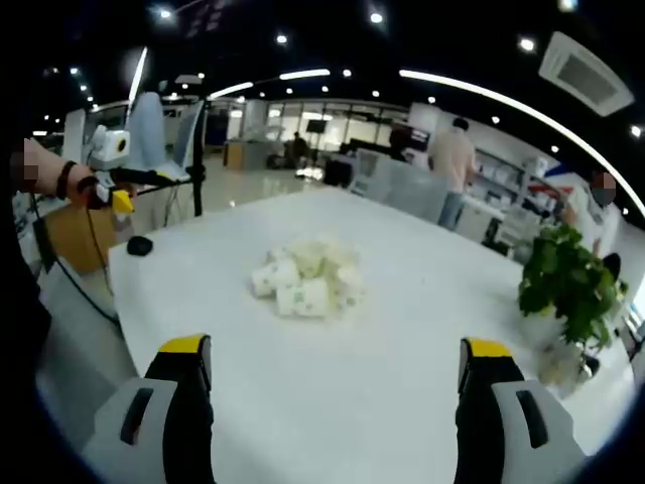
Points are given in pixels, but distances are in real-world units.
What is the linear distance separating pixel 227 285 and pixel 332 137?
583.0 centimetres

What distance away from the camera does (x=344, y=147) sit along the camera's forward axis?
15.379 feet

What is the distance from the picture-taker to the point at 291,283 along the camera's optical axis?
360mm

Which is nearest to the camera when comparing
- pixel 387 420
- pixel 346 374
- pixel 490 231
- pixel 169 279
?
pixel 387 420

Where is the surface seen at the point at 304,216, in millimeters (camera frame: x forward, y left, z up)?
(793, 106, 109)

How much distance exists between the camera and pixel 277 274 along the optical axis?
0.376 metres

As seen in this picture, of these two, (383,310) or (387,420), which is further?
(383,310)

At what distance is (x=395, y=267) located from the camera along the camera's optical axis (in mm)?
574

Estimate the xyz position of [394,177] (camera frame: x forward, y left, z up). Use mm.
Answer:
(1132, -346, 381)

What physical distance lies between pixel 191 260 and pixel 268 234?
245 millimetres

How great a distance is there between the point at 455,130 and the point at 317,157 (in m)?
3.845

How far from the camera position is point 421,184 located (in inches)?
41.73

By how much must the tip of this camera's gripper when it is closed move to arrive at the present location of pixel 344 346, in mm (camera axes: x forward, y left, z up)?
(195, -7, -110)

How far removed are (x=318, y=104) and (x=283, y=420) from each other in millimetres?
6522

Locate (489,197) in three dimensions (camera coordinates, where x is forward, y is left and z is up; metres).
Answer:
(3.689, -3.417, 1.059)

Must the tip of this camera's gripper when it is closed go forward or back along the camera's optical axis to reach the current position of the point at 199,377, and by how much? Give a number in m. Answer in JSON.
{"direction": "back", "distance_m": 0.061}

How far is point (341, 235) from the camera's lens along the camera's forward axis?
2.298ft

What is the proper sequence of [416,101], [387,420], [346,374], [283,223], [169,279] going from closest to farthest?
[387,420], [346,374], [169,279], [283,223], [416,101]

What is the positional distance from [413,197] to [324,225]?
0.612 m

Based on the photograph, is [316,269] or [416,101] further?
[416,101]

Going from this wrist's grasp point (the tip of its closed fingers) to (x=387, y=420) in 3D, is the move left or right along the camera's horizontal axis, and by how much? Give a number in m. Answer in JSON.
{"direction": "right", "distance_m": 0.062}

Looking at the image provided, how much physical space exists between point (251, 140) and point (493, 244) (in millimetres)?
5295

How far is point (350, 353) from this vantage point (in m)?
0.312

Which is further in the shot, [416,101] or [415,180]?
[416,101]

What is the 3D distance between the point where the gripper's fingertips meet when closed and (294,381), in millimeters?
194

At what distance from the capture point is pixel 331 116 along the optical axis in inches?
203.67

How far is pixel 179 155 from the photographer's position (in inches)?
21.37
